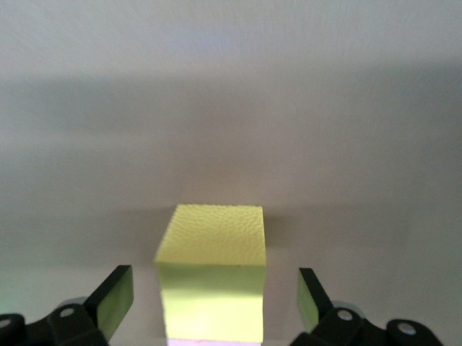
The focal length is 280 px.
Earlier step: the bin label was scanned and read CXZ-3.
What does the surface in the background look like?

Smooth, grey and slightly shiny

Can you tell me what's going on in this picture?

A yellow block with a textured face sits between the two open black fingers of a gripper, against a plain grey surface.

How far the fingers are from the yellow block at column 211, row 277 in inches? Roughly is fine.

1

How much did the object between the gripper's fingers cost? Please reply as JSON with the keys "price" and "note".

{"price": null, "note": "The price can't be told from the photo."}

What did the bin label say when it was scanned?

CXZ-3

